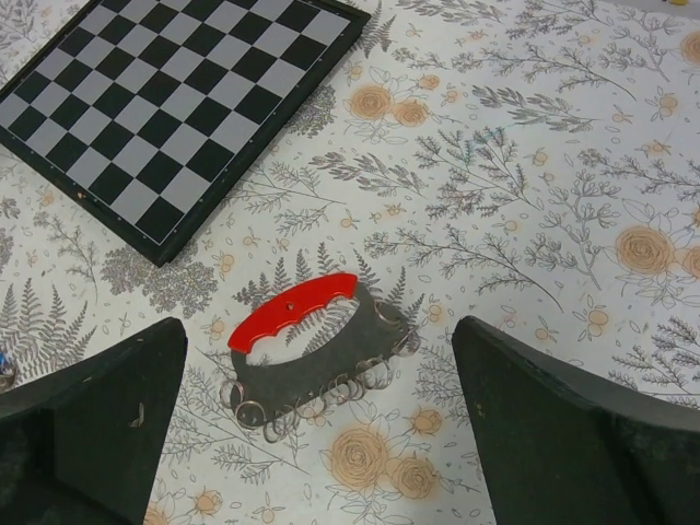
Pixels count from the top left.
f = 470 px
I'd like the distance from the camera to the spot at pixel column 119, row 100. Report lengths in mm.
471
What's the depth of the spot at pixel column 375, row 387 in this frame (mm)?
356
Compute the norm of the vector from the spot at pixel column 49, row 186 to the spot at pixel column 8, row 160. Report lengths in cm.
7.3
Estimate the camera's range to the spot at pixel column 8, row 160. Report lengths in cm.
49.0
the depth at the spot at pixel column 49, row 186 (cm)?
46.9
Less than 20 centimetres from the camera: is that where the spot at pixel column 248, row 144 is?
Nope.
